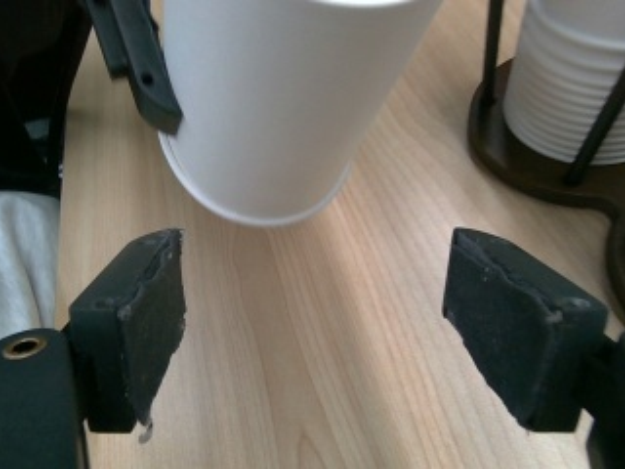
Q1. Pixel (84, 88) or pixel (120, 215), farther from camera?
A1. pixel (84, 88)

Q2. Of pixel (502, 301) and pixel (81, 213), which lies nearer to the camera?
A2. pixel (502, 301)

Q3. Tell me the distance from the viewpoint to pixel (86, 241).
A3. 0.267 m

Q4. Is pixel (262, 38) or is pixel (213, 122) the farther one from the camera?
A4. pixel (213, 122)

